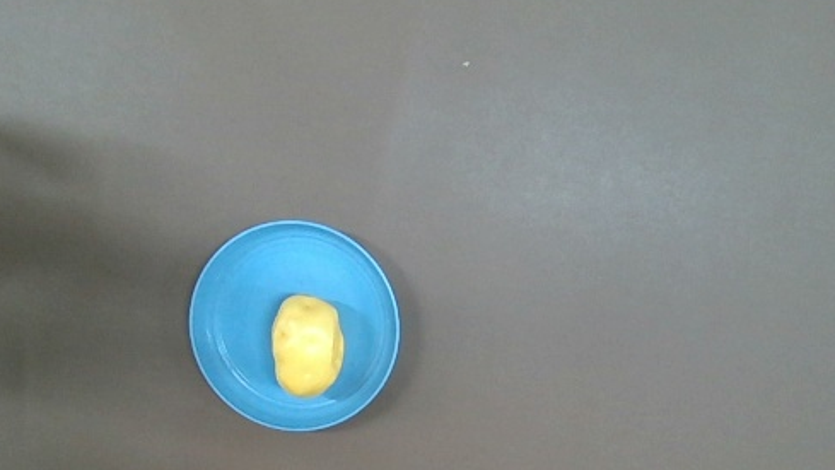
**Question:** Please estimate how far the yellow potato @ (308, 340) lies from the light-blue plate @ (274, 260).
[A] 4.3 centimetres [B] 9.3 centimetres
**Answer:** B

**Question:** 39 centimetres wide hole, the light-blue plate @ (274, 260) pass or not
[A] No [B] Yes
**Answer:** B

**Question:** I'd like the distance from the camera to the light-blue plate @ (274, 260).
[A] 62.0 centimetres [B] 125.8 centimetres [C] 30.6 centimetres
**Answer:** A

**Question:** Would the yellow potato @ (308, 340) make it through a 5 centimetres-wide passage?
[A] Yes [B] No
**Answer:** B

